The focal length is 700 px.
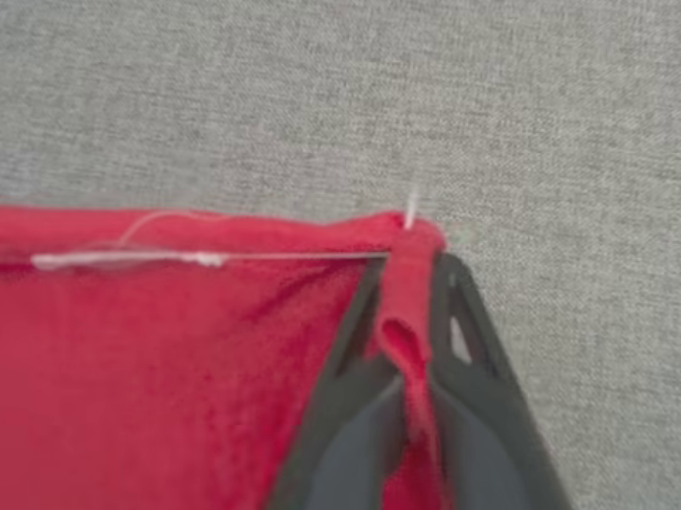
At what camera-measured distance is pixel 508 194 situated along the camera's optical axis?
16.0 cm

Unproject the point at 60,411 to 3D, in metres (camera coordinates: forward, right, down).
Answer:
(0.159, -0.061, 0.034)

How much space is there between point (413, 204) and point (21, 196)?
0.310ft

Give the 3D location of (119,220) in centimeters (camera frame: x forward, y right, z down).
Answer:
(16.8, -5.2, -0.8)

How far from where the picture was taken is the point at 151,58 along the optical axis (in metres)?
0.179

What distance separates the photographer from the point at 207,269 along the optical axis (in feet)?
0.530

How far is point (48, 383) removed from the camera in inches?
6.32

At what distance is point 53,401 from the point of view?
160mm

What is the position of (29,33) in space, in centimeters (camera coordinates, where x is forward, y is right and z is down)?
(18.5, -8.2, -5.9)

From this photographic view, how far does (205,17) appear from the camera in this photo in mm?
181

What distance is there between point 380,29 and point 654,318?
0.317ft

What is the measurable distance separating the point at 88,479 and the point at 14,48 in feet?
0.363

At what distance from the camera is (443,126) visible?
16.6 cm

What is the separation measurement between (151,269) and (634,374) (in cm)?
11.0

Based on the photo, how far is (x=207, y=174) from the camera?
0.552 ft

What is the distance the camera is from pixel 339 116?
6.66 inches

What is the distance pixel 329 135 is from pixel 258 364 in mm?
58

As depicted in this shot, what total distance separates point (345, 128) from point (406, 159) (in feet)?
0.056
